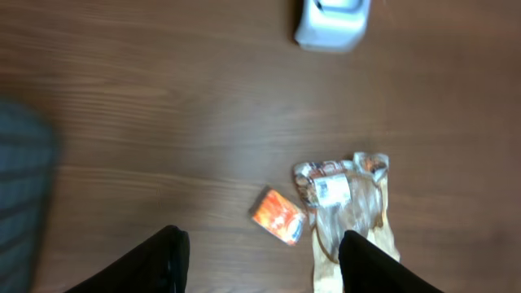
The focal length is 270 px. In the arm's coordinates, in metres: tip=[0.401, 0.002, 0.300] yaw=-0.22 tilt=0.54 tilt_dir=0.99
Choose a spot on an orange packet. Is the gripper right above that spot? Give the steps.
Orange packet: at (278, 215)
Where the gripper would land: (218, 178)
Error right in the picture ≈ 0.084 m
Error up in the picture ≈ -0.051 m
Picture right, in the arm's axes = (cos(yaw), sin(yaw)) = (cos(-0.22), sin(-0.22)) = (0.976, -0.218)
Picture up, in the arm's axes = (-sin(yaw), cos(yaw)) = (0.218, 0.976)
Move = error right × picture right + error up × picture up = 0.084 × (0.976, -0.218) + (-0.051) × (0.218, 0.976) = (0.071, -0.068) m
New position = tip + move = (0.401, 0.002) + (0.071, -0.068) = (0.472, -0.066) m
Distance to move = √(0.071² + (-0.068)²) = 0.098 m
Lined up (within 0.02 m)? 0.098 ≥ 0.02, so no
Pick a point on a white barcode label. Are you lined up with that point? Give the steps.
White barcode label: at (331, 185)
Where the gripper would land: (218, 178)
Error right in the picture ≈ 0.166 m
Error up in the picture ≈ -0.009 m
Picture right, in the arm's axes = (cos(yaw), sin(yaw)) = (cos(-0.22), sin(-0.22)) = (0.976, -0.218)
Picture up, in the arm's axes = (-sin(yaw), cos(yaw)) = (0.218, 0.976)
Move = error right × picture right + error up × picture up = 0.166 × (0.976, -0.218) + (-0.009) × (0.218, 0.976) = (0.160, -0.045) m
New position = tip + move = (0.401, 0.002) + (0.160, -0.045) = (0.561, -0.043) m
Distance to move = √(0.160² + (-0.045)²) = 0.166 m
Lined up (within 0.02 m)? 0.166 ≥ 0.02, so no
